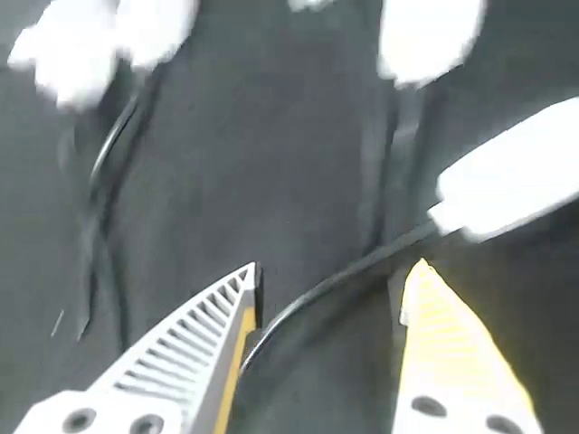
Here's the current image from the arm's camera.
1. From the camera's viewpoint, is pixel (521, 256) closer in than pixel (178, 100)?
Yep.
2. depth check: pixel (303, 308) beyond pixel (195, 160)?
Nope.
3. Give me the range from the camera to pixel (379, 234). Measure in inches. Reply in plain English.
Pixel (379, 234) is at a depth of 6.6 in.
